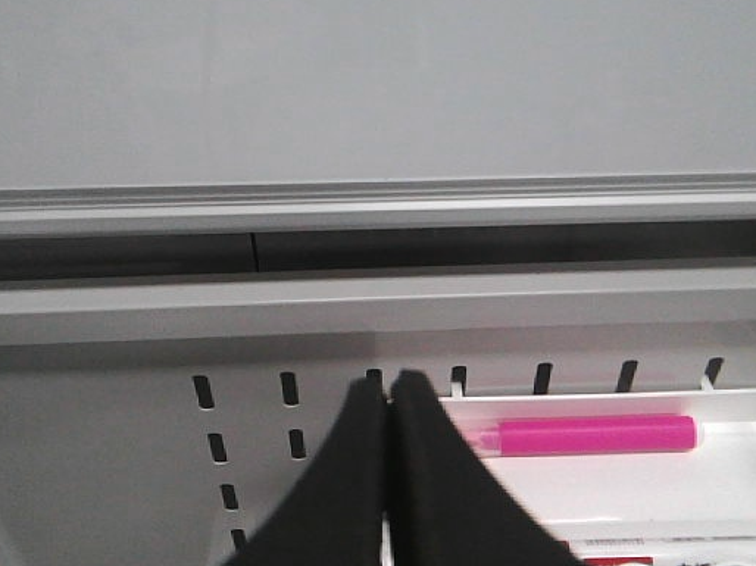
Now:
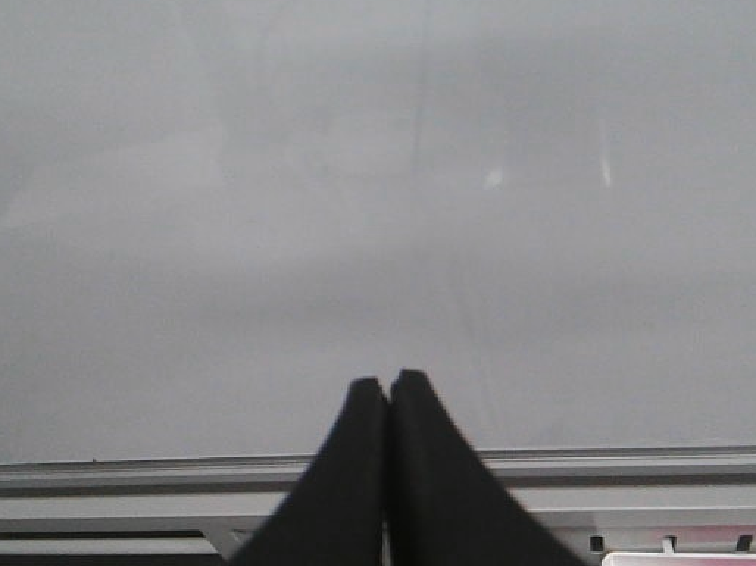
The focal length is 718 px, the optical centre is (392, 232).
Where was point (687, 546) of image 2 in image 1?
[479, 382]
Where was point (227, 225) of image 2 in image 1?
out of view
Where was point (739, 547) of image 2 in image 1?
[536, 385]
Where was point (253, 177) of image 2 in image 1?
out of view
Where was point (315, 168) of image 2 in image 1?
out of view
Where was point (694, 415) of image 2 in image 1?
[490, 132]
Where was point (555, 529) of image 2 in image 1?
[326, 359]
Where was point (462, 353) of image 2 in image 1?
out of view
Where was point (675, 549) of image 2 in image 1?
[465, 391]
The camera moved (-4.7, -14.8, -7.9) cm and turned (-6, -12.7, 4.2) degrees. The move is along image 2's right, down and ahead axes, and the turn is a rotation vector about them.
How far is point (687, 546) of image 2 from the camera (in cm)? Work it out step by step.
Match in image 1: (479, 382)
Lens distortion: small
With the camera's turn undone = (479, 382) rotated by (6, 12.7, -4.2) degrees = (654, 298)
Parallax in y = 298 - 546 = -248 px
Pixels from centre = 298 - 232 = 66 px
Depth = (focal length × move down - pixels from centre × move ahead) / parallax = (718 × (-14.8) - 66 × (-7.9)) / (-248) = (-10626.4 - (-521.4)) / (-248) = -10105 / (-248) = 40.7 cm
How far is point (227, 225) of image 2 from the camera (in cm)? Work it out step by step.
Match in image 1: out of view, so can't triangulate
Estimated depth ≈ 26.3 cm
